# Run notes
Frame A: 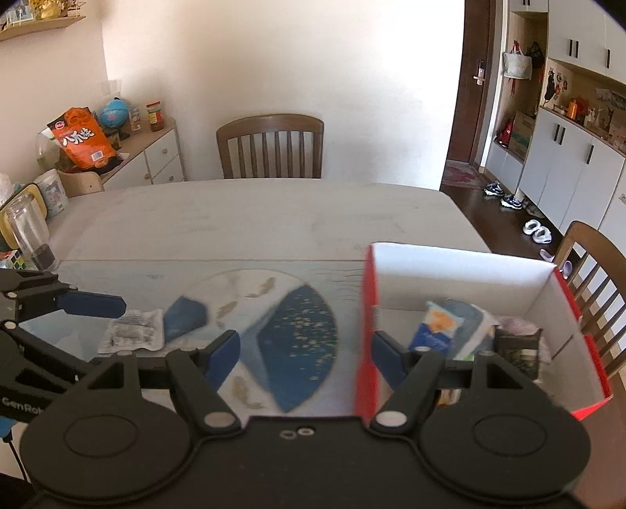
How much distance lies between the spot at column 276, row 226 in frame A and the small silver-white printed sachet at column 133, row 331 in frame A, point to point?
~309 millimetres
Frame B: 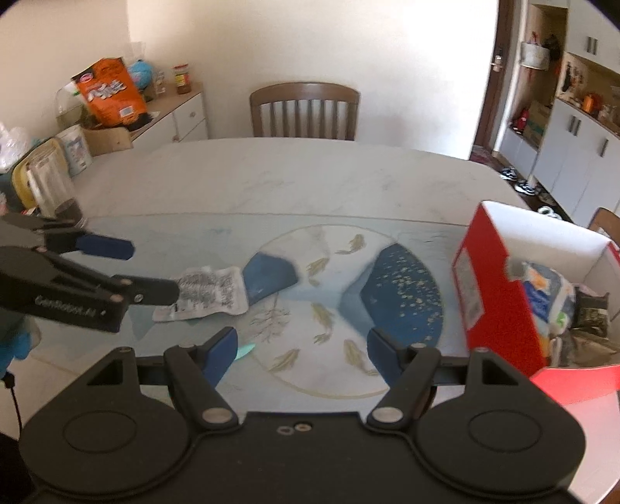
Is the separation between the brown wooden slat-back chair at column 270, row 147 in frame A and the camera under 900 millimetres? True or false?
false
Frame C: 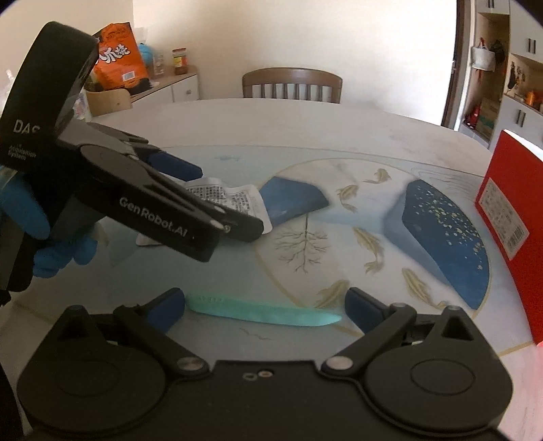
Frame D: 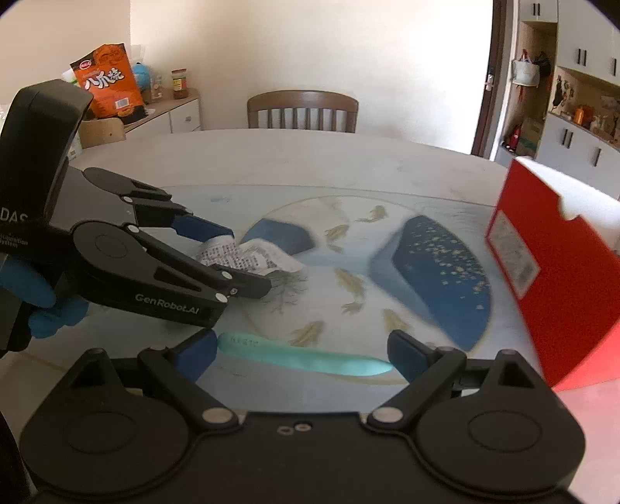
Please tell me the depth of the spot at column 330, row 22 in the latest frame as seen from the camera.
~849 millimetres
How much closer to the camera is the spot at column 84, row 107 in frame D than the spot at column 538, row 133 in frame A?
1489 millimetres
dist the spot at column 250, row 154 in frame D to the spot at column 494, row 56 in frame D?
~3121 millimetres
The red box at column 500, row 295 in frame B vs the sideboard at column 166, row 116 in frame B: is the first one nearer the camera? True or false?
true
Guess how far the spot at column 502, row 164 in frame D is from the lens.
~2321 millimetres
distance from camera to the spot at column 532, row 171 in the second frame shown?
~1896 millimetres
